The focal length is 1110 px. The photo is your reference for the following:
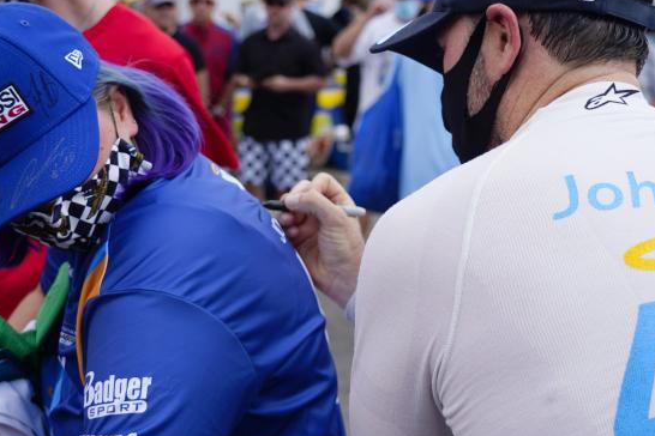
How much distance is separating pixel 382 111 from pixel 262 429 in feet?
9.02

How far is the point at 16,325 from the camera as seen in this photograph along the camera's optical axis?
229 cm

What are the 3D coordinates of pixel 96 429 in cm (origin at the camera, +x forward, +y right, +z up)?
(145, -30, -28)

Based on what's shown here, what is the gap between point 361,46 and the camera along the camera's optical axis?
9.78 m

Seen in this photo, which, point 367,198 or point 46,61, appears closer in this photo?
point 46,61

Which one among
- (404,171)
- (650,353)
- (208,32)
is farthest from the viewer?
(208,32)

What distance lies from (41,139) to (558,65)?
0.74m

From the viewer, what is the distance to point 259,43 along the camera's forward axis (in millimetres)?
9031

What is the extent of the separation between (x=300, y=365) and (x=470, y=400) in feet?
1.72

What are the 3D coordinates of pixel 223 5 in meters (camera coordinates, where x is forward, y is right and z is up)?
(15.76, -1.45, 2.98)

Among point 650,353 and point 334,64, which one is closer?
point 650,353

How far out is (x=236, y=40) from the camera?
10.5 metres

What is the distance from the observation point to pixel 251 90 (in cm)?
889

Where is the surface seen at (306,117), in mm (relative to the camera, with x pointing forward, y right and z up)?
(8813, -164, 788)

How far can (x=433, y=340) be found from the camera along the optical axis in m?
1.22

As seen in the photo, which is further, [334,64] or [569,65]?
[334,64]

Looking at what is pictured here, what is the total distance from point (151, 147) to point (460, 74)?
55cm

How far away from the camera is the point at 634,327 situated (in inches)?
45.6

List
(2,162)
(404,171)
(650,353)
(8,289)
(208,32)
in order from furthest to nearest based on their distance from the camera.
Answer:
(208,32)
(404,171)
(8,289)
(2,162)
(650,353)

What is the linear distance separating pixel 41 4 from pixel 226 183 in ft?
4.01

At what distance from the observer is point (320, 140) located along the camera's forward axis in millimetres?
7959

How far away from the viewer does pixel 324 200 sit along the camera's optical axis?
1.91 metres

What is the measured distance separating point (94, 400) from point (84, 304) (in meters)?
0.17
